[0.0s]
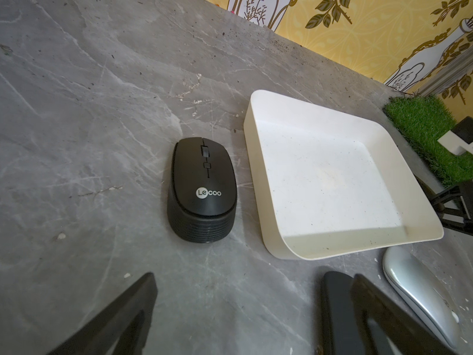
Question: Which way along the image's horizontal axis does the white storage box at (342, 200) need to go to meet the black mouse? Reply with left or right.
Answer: Left.

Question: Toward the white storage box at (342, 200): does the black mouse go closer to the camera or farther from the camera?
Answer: Farther.

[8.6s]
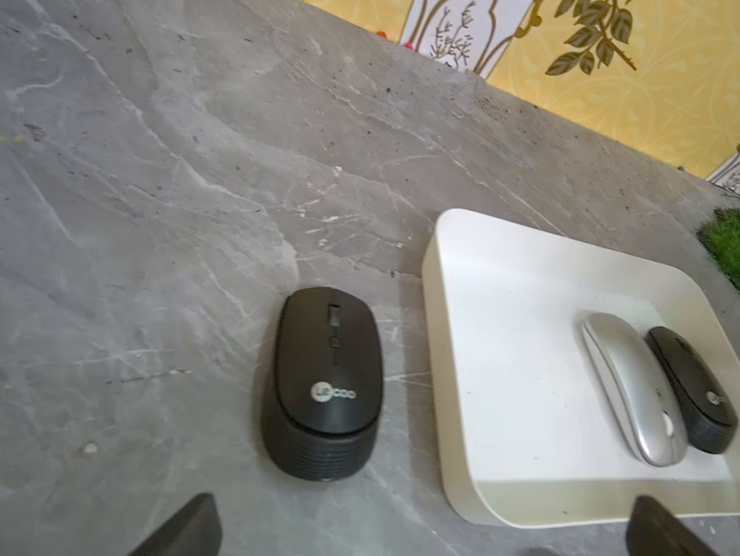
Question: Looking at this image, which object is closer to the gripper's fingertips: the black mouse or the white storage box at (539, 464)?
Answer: The black mouse.

